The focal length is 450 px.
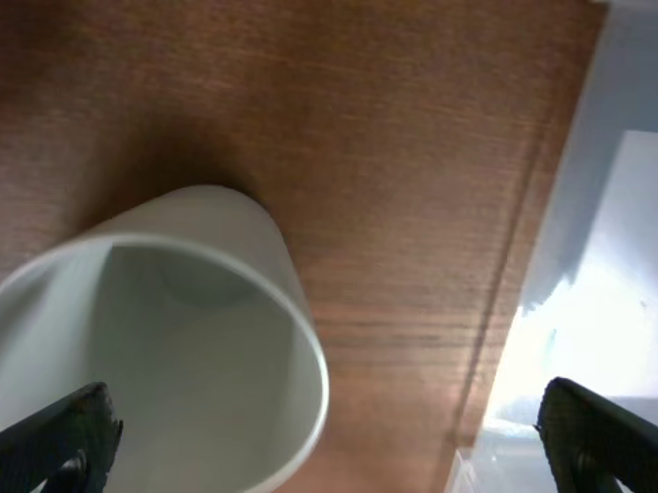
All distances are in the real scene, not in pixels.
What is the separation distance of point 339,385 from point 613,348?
5.16 inches

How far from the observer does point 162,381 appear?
144mm

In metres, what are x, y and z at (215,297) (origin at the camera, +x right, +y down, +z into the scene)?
(-0.046, 0.021, 0.184)

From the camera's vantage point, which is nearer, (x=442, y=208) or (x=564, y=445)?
(x=564, y=445)

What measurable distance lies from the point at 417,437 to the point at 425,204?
12.1 cm

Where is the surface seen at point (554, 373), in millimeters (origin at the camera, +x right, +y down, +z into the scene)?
(108, 61, 211)

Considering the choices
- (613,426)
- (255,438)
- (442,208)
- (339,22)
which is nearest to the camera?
(613,426)

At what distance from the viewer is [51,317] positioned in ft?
0.41

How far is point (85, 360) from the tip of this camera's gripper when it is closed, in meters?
0.09

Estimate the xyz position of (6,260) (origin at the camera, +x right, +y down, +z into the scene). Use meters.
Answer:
(-0.126, 0.006, 0.173)

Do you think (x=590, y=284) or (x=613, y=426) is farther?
(x=590, y=284)

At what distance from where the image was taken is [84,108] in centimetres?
15.5

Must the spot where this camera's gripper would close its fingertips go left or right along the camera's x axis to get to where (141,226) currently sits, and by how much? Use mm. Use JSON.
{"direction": "left", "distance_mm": 39}

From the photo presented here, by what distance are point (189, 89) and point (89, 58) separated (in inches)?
1.33

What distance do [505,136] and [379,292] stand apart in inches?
3.15

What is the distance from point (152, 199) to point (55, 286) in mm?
48

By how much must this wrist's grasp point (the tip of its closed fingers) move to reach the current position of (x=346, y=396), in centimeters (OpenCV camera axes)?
(0.8, 3.7, 11.4)

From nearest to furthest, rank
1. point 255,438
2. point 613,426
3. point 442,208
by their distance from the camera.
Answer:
point 613,426 → point 255,438 → point 442,208

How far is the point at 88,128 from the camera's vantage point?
0.517ft

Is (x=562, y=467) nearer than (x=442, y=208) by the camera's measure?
Yes

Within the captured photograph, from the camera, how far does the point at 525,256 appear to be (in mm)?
189

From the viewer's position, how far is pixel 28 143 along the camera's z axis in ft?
0.52

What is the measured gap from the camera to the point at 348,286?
18.8cm

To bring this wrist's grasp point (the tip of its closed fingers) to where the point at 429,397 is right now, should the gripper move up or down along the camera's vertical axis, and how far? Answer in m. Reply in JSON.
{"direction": "down", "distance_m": 0.039}

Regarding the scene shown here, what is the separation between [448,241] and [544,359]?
0.08 m

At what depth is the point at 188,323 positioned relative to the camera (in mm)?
173

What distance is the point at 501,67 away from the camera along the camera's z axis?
0.527 ft
